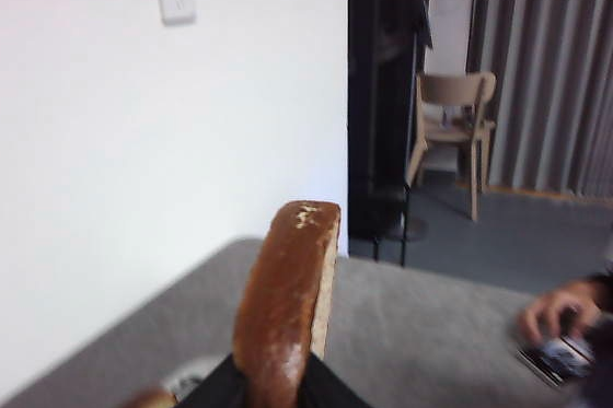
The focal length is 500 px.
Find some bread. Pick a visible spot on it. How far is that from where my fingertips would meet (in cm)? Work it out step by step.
Where the fingertips would meet: pixel (270, 355), depth ≈ 13.3 cm
Bread: pixel (286, 304), depth ≈ 10.5 cm
Forward = object depth − fingertip depth = 10.5 − 13.3 = -2.8 cm
Right of the fingertips ≈ 0.3 cm
Down from the fingertips ≈ -1.6 cm
Total distance = √(forward² + right² + down²) = √((-2.8)² + 0.3² + (-1.6)²) = 3.2 cm
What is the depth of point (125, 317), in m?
0.908
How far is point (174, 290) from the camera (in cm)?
97.8
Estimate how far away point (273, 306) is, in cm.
10.5
